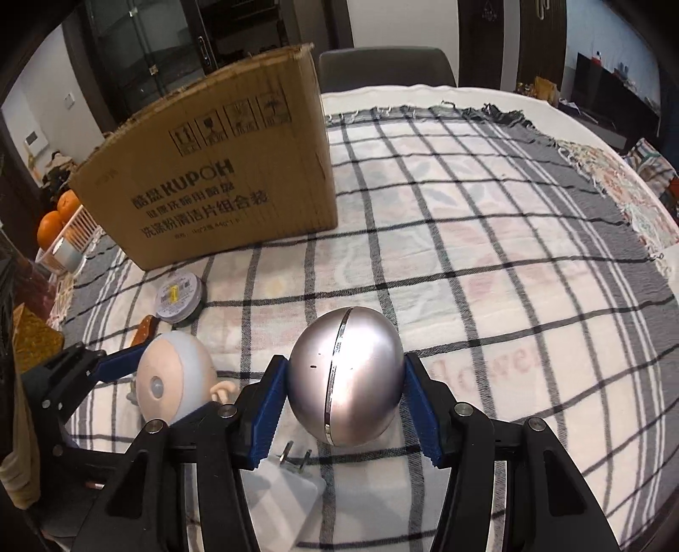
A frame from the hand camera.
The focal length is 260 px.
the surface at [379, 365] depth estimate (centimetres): 10
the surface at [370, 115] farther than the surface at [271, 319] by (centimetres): 18
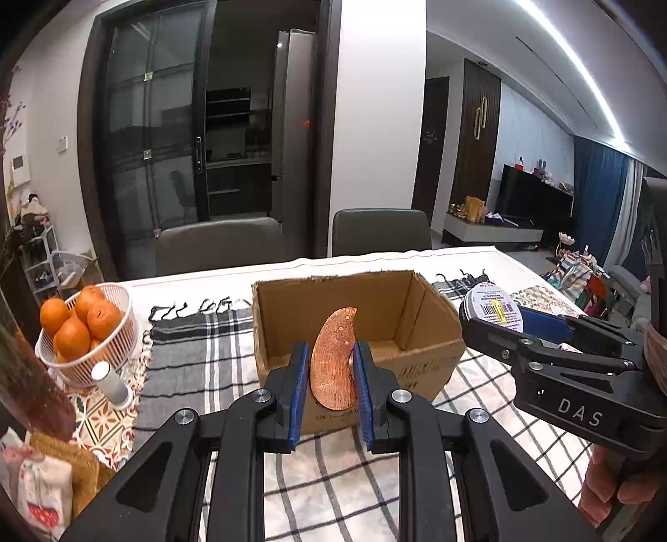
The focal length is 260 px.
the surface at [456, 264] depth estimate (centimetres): 74
